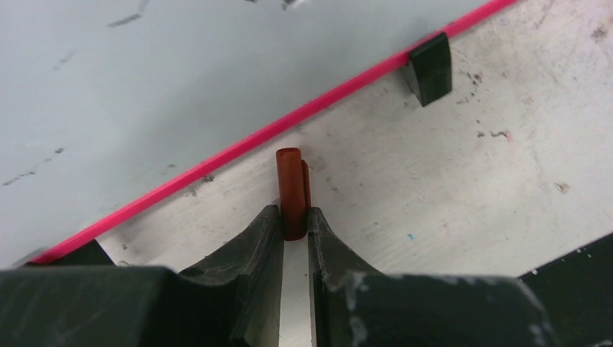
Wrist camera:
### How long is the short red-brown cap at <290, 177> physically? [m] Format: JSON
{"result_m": 0.041}

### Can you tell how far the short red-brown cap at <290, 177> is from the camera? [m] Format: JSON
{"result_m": 0.137}

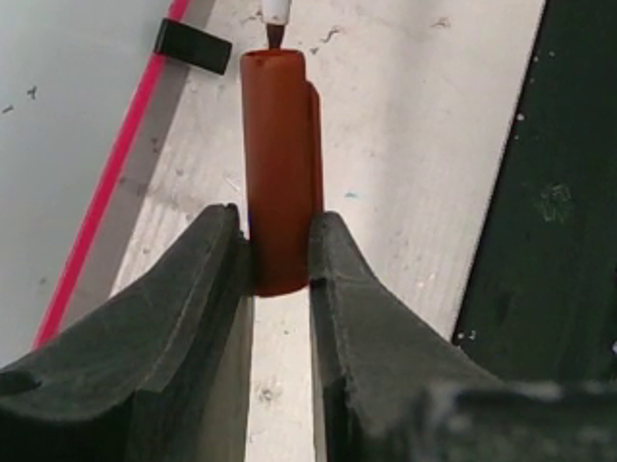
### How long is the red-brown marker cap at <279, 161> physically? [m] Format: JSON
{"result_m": 0.041}

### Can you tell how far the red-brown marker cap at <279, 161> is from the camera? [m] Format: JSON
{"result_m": 0.139}

